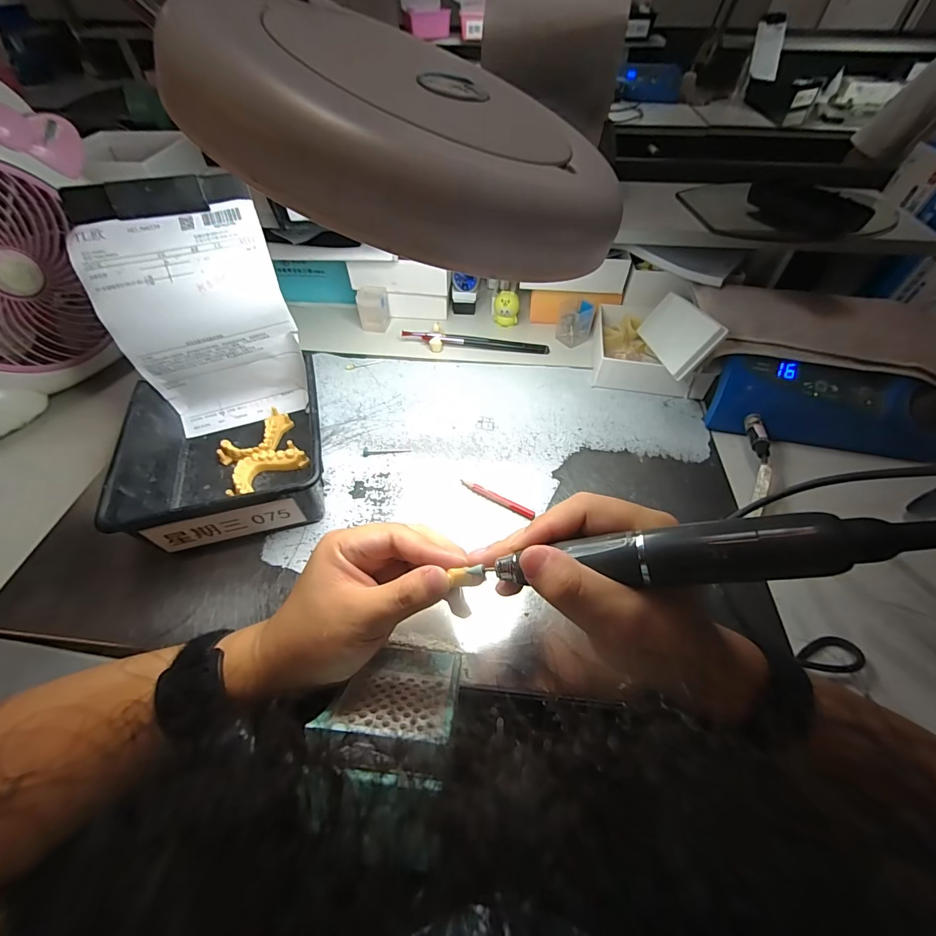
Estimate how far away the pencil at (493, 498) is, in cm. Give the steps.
Opposite edges: (461, 481), (535, 517)
Physical size parallel to the image plane: about 7.7 cm
Apparent size = sqrt((535 - 461)^2 + (517 - 481)^2) = 82 px
Focal length: about 410 px
Depth = focal length * physical size / apparent size = 410 * 7.7 / 82 = 38.5 cm
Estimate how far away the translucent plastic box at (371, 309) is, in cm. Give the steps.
Opposite edges: (373, 286), (373, 332)
Physical size parallel to the image plane: about 6.3 cm
Apparent size = 332 - 286 = 46 px
Depth = focal length * physical size / apparent size = 410 * 6.3 / 46 = 56.2 cm
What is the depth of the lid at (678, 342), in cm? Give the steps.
Opposite edges: (653, 310), (706, 359)
Physical size parallel to the image plane: about 8.0 cm
Apparent size = sqrt((706 - 653)^2 + (359 - 310)^2) = 72 px
Depth = focal length * physical size / apparent size = 410 * 8.0 / 72 = 45.6 cm
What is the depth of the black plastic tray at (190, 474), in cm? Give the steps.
Opposite edges: (96, 507), (324, 507)
Physical size parallel to the image plane: about 21.3 cm
Apparent size = 324 - 96 = 228 px
Depth = focal length * physical size / apparent size = 410 * 21.3 / 228 = 38.3 cm
